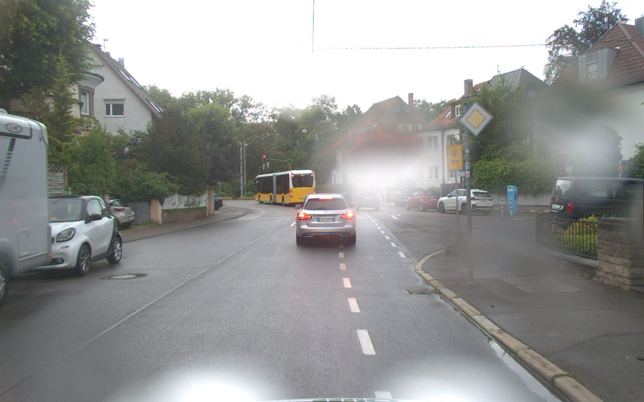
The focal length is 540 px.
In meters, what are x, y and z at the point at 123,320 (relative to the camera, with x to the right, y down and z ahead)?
(-2.52, 1.45, 6.71)

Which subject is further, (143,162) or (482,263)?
(143,162)

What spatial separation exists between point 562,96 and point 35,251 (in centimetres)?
3734

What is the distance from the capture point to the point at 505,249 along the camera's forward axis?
14380mm

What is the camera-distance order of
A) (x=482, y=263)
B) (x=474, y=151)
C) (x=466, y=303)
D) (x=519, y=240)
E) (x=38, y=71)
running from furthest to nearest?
(x=474, y=151) → (x=38, y=71) → (x=519, y=240) → (x=482, y=263) → (x=466, y=303)

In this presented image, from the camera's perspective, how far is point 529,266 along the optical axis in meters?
11.0

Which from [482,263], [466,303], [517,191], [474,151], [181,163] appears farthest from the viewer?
[474,151]

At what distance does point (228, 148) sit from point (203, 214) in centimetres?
476

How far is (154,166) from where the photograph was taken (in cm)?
3236

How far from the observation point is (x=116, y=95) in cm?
4095

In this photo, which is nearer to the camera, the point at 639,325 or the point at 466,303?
the point at 639,325

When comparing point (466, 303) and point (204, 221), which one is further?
point (204, 221)

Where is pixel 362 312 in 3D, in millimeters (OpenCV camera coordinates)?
(476, 1507, 7437)

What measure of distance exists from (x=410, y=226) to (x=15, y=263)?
57.0 feet

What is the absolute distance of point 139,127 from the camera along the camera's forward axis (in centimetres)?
4101

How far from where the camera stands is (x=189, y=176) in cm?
3164

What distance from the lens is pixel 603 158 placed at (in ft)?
99.8

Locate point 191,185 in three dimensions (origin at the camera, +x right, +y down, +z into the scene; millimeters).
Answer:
(-8085, -679, 32110)

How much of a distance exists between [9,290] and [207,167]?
84.0ft

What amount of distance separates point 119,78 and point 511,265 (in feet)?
121

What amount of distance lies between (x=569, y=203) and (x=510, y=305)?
11999 mm

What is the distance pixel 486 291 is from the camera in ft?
28.5

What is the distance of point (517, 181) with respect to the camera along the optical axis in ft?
117
